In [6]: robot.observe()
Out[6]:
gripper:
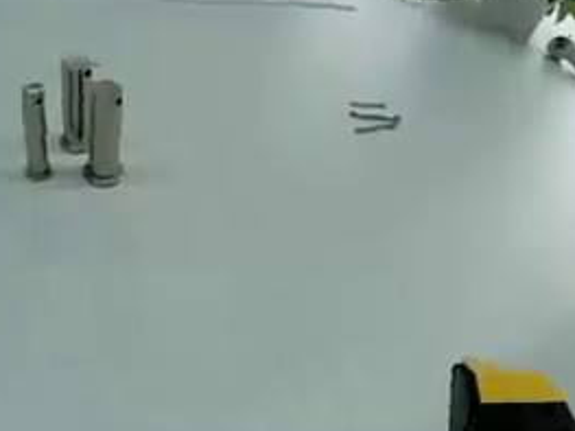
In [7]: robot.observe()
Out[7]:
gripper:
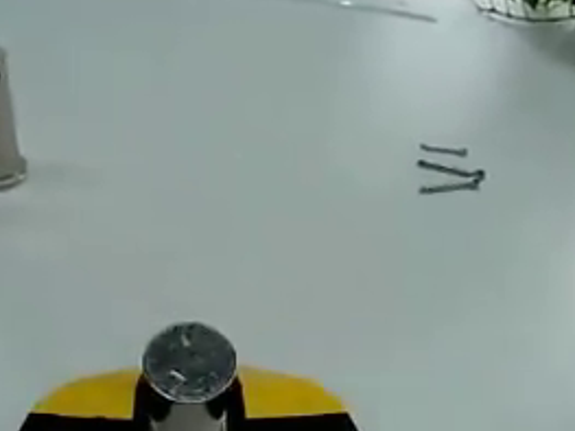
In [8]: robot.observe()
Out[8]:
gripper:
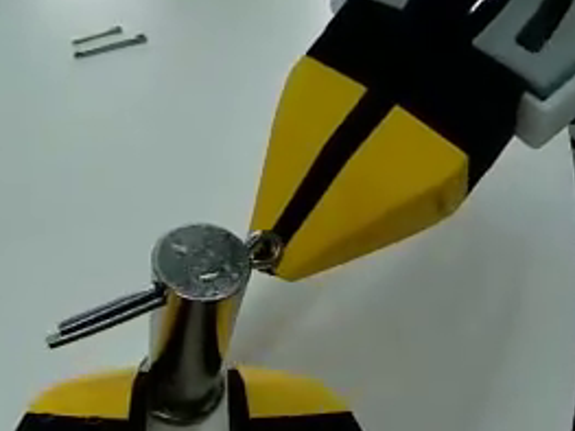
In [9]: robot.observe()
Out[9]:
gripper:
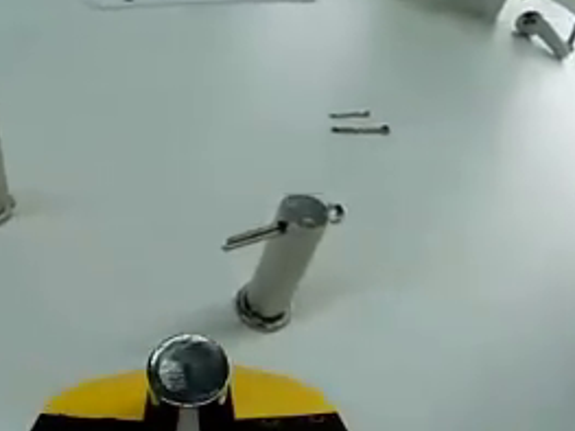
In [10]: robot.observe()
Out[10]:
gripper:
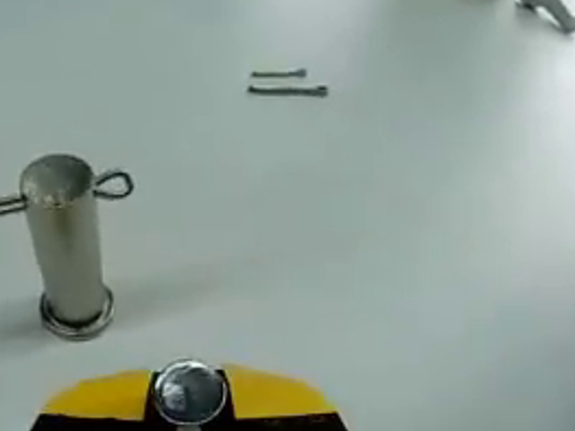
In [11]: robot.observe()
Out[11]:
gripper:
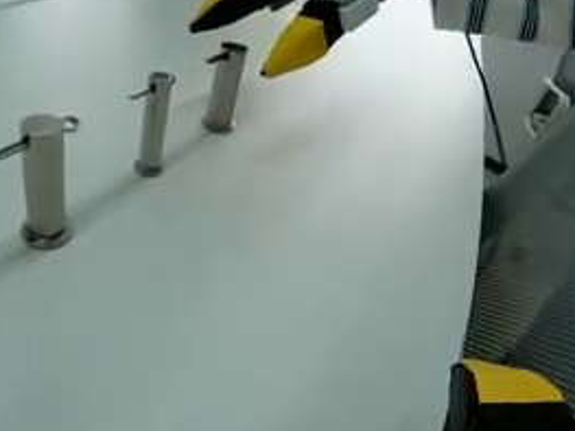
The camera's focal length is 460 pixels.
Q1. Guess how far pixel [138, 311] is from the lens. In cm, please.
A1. 19.6 cm from the camera.

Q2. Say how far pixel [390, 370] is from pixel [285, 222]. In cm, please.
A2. ~11.0 cm

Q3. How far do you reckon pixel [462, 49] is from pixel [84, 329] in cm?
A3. Roughly 96.4 cm.

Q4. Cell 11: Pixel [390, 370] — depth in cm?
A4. 21.4 cm from the camera.

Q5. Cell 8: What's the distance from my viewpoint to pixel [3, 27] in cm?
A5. Somewhere near 26.3 cm.

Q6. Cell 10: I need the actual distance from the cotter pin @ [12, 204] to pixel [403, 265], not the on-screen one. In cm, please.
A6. 16.3 cm or so.

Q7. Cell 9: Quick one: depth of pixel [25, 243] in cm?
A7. I'd say 19.6 cm.

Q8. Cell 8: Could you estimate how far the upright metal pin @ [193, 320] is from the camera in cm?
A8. Close to 8.8 cm.

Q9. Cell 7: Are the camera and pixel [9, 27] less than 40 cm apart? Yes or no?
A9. Yes

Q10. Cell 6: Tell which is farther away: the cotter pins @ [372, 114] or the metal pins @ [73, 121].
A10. I'd go with the cotter pins.

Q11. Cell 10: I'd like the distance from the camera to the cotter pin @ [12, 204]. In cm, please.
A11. The camera is 10.1 cm from the cotter pin @ [12, 204].

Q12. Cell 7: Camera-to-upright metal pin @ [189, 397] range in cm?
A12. Maybe 8.9 cm.

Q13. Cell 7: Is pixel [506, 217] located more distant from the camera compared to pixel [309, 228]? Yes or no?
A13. Yes

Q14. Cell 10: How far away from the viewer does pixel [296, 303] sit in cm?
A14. Close to 17.8 cm.

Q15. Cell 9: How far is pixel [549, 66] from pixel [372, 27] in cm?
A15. It comes to 40.2 cm.

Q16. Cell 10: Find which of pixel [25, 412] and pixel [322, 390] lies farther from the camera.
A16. My answer is pixel [322, 390].

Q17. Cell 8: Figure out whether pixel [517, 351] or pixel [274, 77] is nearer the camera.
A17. Going with pixel [517, 351].

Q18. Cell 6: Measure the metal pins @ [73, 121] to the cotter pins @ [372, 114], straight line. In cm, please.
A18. It's about 26.7 cm.

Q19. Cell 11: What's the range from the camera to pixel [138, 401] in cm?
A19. 16.4 cm.

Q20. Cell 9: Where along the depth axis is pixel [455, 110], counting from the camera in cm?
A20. The depth is 43.1 cm.

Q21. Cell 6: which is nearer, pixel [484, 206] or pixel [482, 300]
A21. That's pixel [482, 300].

